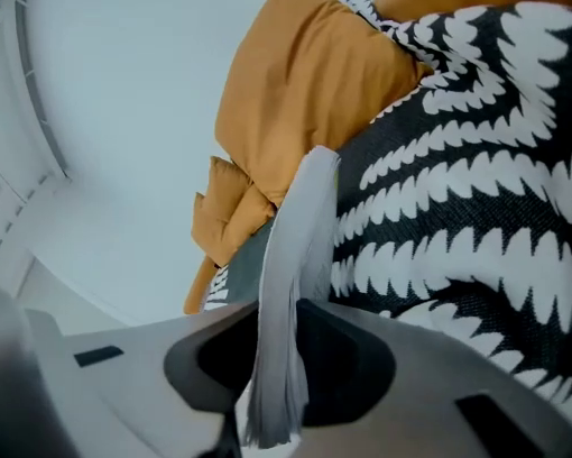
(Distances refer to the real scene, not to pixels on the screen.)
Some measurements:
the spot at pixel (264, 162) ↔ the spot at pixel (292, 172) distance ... 9.1 centimetres
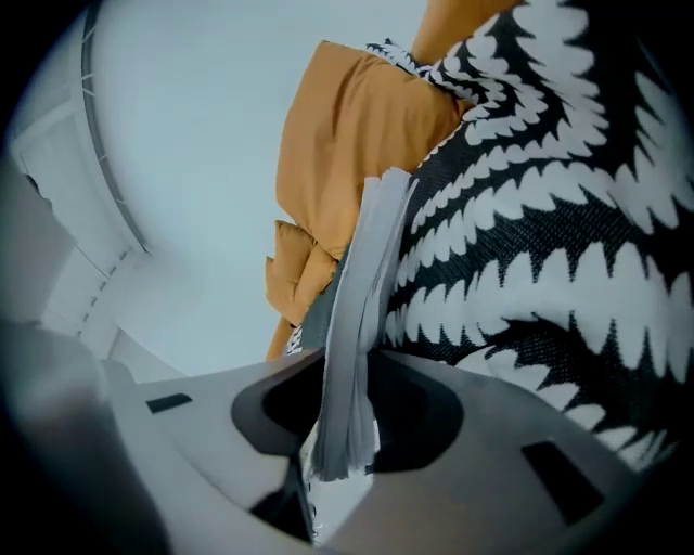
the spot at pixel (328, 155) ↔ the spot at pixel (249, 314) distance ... 176.1 centimetres
